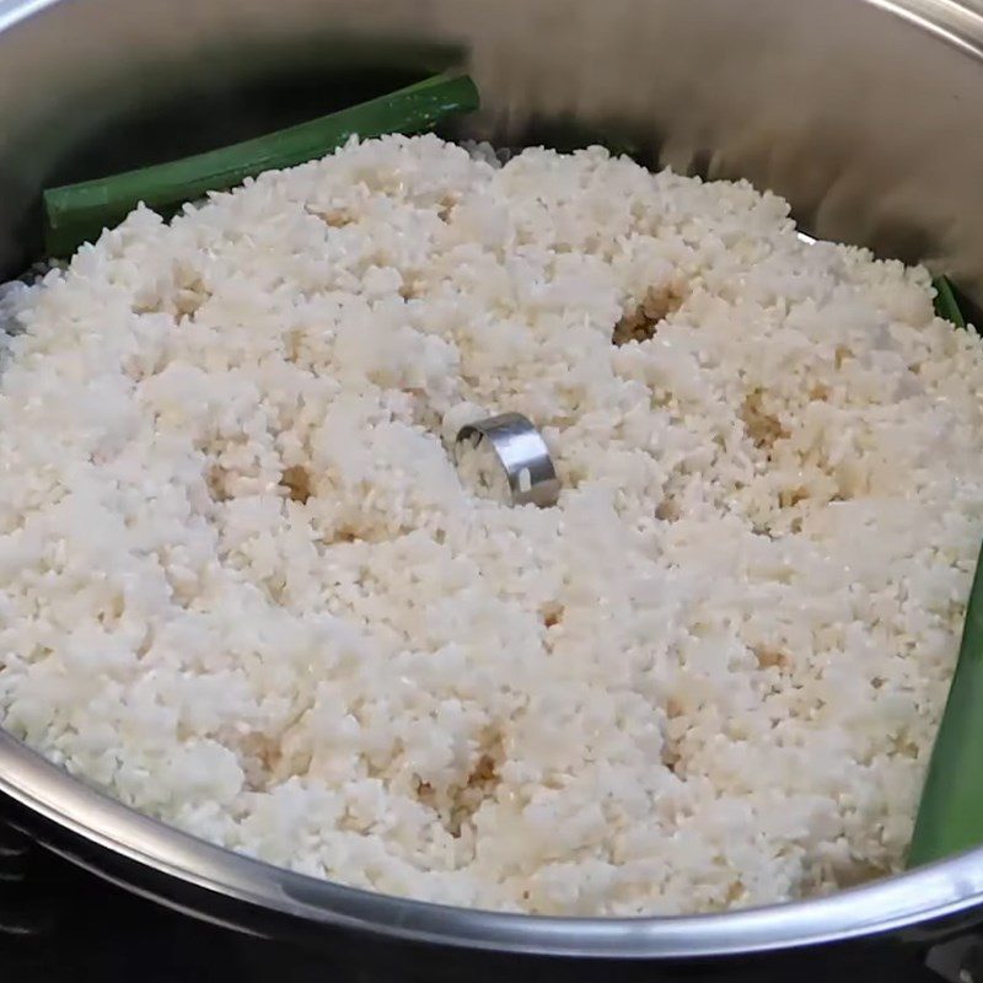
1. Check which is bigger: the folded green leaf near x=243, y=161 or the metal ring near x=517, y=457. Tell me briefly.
In real life, the folded green leaf.
